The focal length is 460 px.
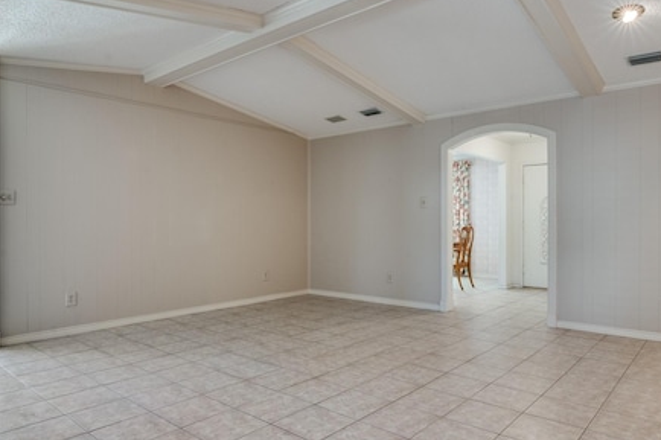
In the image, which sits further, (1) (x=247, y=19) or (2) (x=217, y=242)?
(2) (x=217, y=242)

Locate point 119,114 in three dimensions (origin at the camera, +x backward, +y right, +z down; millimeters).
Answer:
(-5179, -2283, -1146)

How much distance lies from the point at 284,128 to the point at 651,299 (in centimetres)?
501

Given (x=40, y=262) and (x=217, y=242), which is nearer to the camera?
(x=40, y=262)

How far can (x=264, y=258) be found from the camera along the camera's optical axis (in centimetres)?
659

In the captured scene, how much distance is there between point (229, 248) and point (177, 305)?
3.13 feet

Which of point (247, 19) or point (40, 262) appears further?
point (40, 262)

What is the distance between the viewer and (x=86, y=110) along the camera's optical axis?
16.2ft

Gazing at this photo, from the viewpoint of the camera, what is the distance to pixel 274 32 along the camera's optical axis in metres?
3.78

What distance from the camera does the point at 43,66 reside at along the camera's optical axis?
4.66m

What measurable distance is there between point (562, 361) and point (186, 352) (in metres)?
3.17

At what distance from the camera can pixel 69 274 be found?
15.9 ft

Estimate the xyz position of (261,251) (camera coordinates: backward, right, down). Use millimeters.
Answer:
(-6543, -957, 450)

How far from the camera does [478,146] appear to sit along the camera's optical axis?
22.7 ft

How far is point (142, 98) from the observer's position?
17.5 ft

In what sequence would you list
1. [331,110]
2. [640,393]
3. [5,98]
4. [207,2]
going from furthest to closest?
[331,110], [5,98], [207,2], [640,393]

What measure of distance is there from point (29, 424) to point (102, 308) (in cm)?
243

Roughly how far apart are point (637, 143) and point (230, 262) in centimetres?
489

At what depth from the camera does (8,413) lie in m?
2.92

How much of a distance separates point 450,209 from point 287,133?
273cm

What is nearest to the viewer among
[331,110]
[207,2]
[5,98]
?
[207,2]

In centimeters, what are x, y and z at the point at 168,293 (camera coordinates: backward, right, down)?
(-559, -190, 87)

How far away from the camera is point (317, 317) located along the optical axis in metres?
5.47
